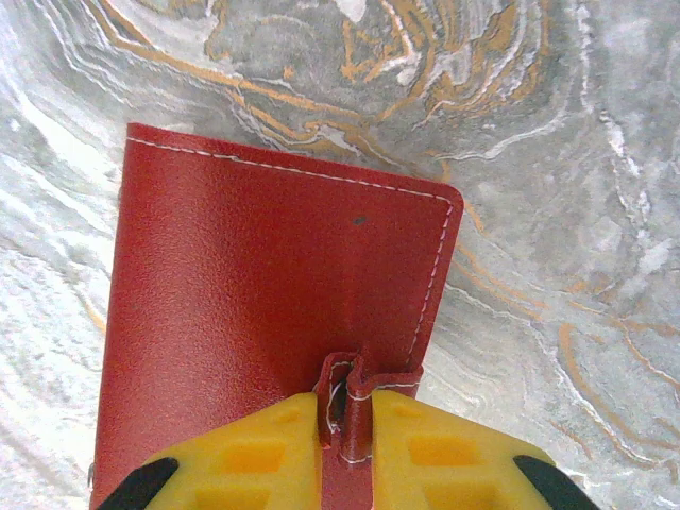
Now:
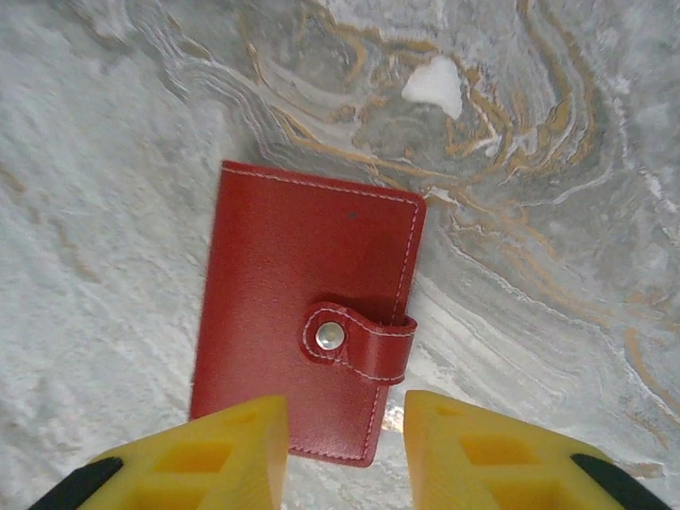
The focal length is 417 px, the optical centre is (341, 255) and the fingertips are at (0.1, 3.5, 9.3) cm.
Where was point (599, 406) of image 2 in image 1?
[522, 414]
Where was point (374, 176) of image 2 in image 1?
[238, 106]
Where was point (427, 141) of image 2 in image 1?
[315, 56]
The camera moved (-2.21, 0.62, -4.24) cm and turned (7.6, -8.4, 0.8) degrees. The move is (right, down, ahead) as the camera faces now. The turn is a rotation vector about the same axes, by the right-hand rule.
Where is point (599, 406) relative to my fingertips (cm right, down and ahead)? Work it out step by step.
Same point in image 1: (522, 414)
Lens distortion: small
With the camera's turn undone = (522, 414) rotated by (-7.6, 8.4, -0.8) degrees = (619, 495)
Disparity in y = 495 − 406 = 89 px
Pixels from centre = 495 − 255 = 240 px
Depth = (focal length × move down − pixels from centre × move ahead) / disparity = (417 × 0.62 − 240 × (-4.24)) / 89 = (258.54 − (-1017.6)) / 89 = 1276.14 / 89 = 14.3 cm
Right of the camera ≈ 9.0 cm
Down from the camera ≈ 5.3 cm
From the fingertips = (right, down, depth) − fingertips = (9.0, 5.3, 14.3) − (0.1, 3.5, 9.3) = (8.9, 1.8, 5.0) cm
Between the fingers? no
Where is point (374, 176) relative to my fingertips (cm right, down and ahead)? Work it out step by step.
Same point in image 1: (238, 106)
Lens distortion: small
With the camera's turn undone = (238, 106) rotated by (-7.6, 8.4, -0.8) degrees = (302, 170)
Disparity in x = 302 − 374 = -72 px
Pixels from centre = 302 − 341 = -39 px
Depth = (focal length × move right − pixels from centre × move ahead) / disparity = (417 × (-2.21) − (-39) × (-4.24)) / (-72) = (-921.57 − 165.36) / (-72) = -1086.93 / (-72) = 15.1 cm
Right of the camera = (x − centre x) × depth / focal length = (374 − 341) × 15.1 / 417 = 1.2 cm
Down from the camera = (y − centre y) × depth / focal length = (176 − 255) × 15.1 / 417 = -2.9 cm
From the fingertips = (right, down, depth) − fingertips = (1.2, -2.9, 15.1) − (0.1, 3.5, 9.3) = (1.1, -6.4, 5.8) cm
Between the fingers? no
